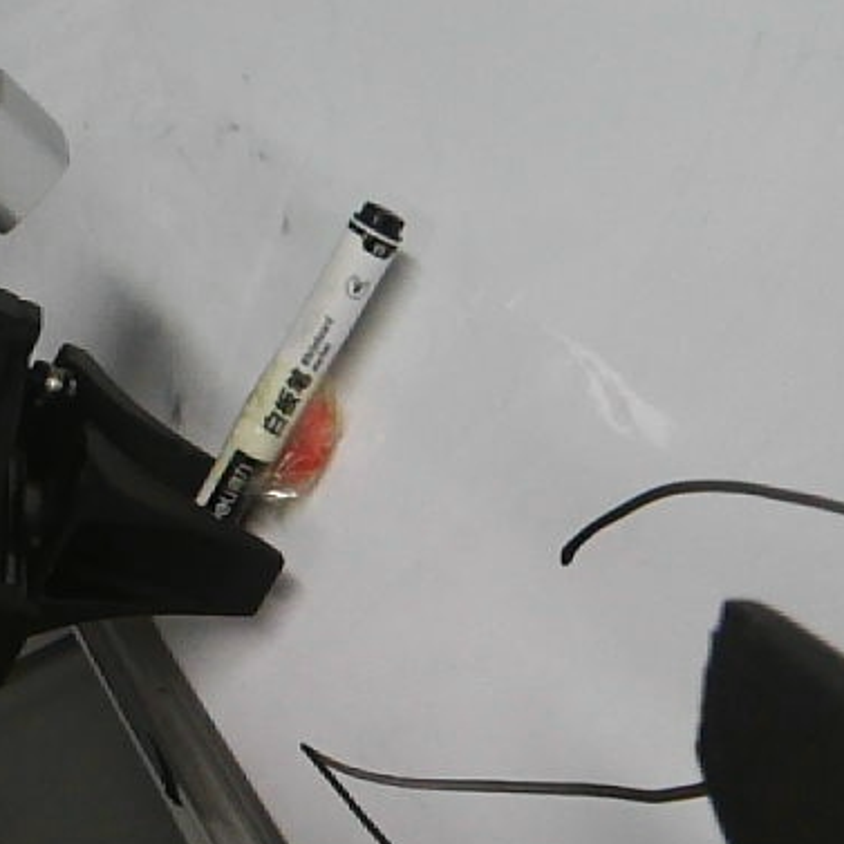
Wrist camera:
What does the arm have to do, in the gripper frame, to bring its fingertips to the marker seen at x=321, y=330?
2 mm right / 24 mm down / 198 mm forward
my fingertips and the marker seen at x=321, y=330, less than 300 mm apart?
yep
